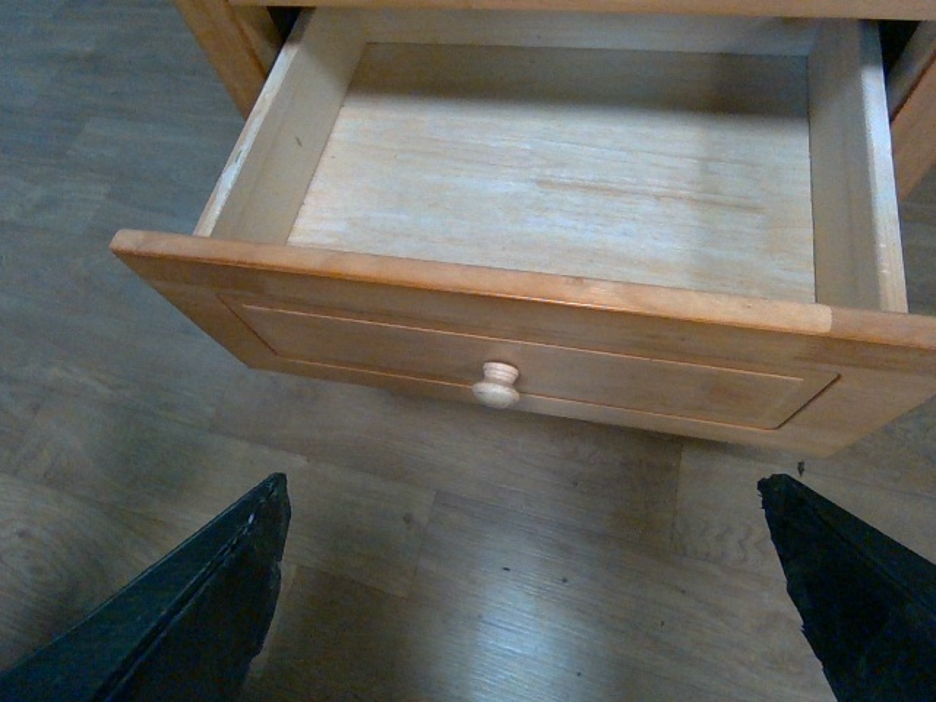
What's the distance from the claw tips to the drawer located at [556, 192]? Use mm. Digits only.
316
Tell the distance of the fingers tips to the round knob. Use mm. Digits only.
192
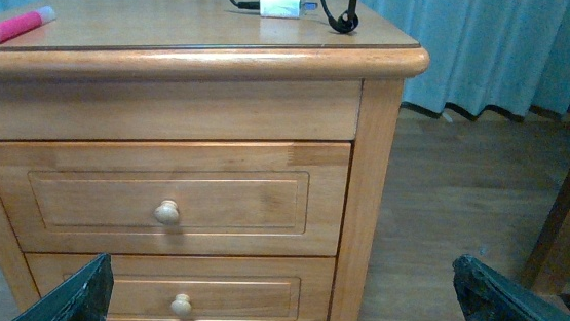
What's the distance from the claw tips to the short bright pink marker located at [15, 27]? Use mm. Digits only.
405
Tell the distance of the fingers tips to the white adapter located at [282, 4]. Use mm. Digits only.
410
